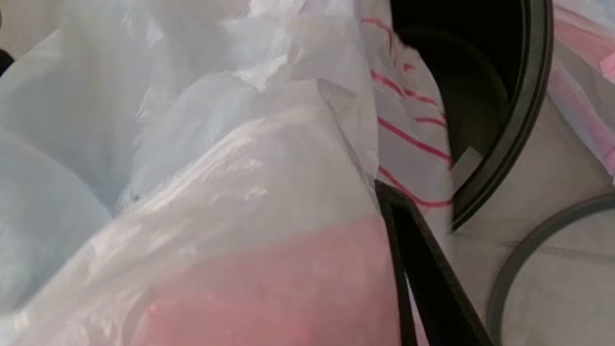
What's the distance between pixel [584, 238] and pixel [485, 238] (centimeters)?
=> 8.2
What's the distance from my viewpoint to pixel [584, 238] (centimeters)?
=> 51.3
Estimate the distance that separates pixel [560, 51] and pixel [525, 222]. (in centimeters)
=> 14.6
From pixel [562, 283], how far is pixel [482, 279] (centimeters)?
=> 6.7
Distance of pixel [482, 279] from the lens (centimeters)?
=> 53.8
Quick one: depth of pixel [574, 284] (centimeters)?
=> 51.3
From this vantage point, how far off is pixel [485, 238] (centimeters)?
=> 54.2
